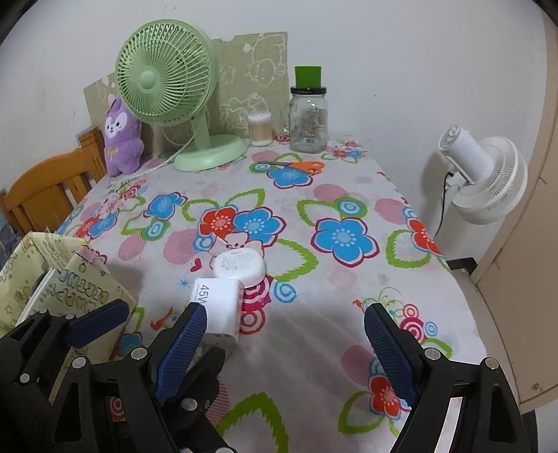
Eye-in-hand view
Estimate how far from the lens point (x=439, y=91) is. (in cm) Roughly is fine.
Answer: Roughly 47 cm from the viewpoint.
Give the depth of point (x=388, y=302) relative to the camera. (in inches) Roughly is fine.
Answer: Point (x=388, y=302) sits about 8 in away.
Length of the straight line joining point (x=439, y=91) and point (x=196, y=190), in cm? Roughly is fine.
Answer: 70 cm
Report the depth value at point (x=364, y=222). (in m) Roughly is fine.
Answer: I'd estimate 0.29 m.
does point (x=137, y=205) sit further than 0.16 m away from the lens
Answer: Yes
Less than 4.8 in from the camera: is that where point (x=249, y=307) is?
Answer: No
